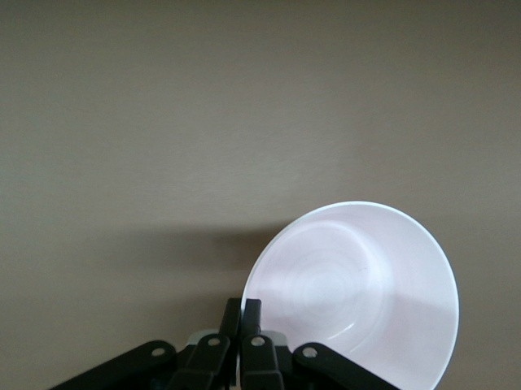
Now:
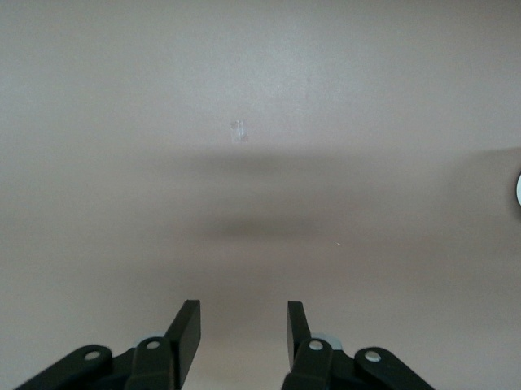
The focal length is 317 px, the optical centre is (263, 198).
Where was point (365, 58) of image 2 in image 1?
[433, 140]
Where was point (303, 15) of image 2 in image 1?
[331, 81]
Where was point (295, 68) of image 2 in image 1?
[324, 159]
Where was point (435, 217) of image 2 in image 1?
out of view
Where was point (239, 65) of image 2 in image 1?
[232, 156]
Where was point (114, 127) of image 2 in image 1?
[7, 265]
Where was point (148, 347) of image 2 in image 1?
on the gripper
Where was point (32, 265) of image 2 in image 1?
out of view
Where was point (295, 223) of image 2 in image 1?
out of view
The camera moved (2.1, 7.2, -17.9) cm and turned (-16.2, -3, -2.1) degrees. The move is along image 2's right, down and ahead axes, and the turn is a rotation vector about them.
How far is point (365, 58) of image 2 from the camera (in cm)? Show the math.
Match in image 1: (433, 140)
Lens distortion: small
Without the rotation = (433, 140) rotated by (16.2, 3, 2.1) degrees = (477, 44)
Disparity in x = 477 - 365 = 112 px
Pixels from centre = 477 - 263 = 214 px
Depth = (focal length * move right - pixels from centre * move ahead) / disparity = (317 * 2.1 - 214 * (-17.9)) / 112 = (665.7 - (-3830.6)) / 112 = 4496.3 / 112 = 40.1 cm
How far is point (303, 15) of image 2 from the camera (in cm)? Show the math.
Match in image 1: (331, 81)
Lens distortion: small
Without the rotation = (331, 81) rotated by (16.2, 3, 2.1) degrees = (369, -35)
Disparity in x = 369 - 303 = 66 px
Pixels from centre = 369 - 263 = 106 px
Depth = (focal length * move right - pixels from centre * move ahead) / disparity = (317 * 2.1 - 106 * (-17.9)) / 66 = (665.7 - (-1897.4)) / 66 = 2563.1 / 66 = 38.8 cm
